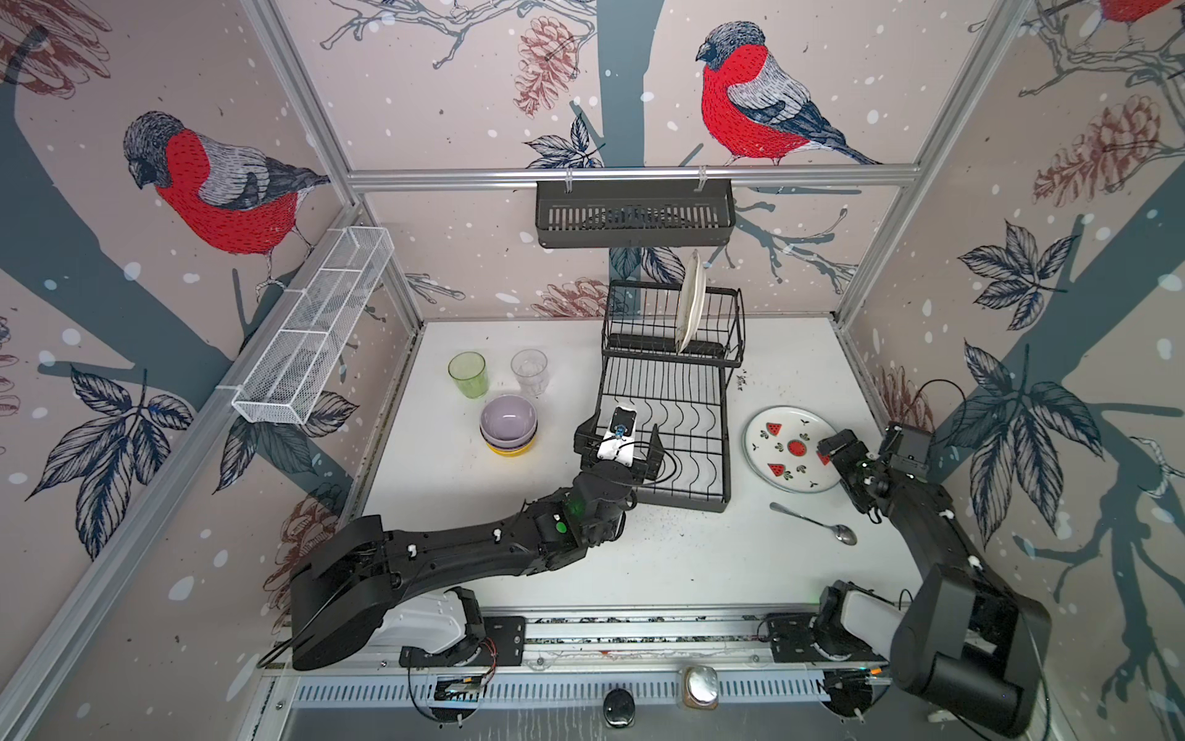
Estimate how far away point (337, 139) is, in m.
0.895
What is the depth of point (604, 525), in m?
0.586
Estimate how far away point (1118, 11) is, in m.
0.578
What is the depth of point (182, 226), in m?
0.615
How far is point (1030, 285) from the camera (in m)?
0.696
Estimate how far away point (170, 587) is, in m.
0.584
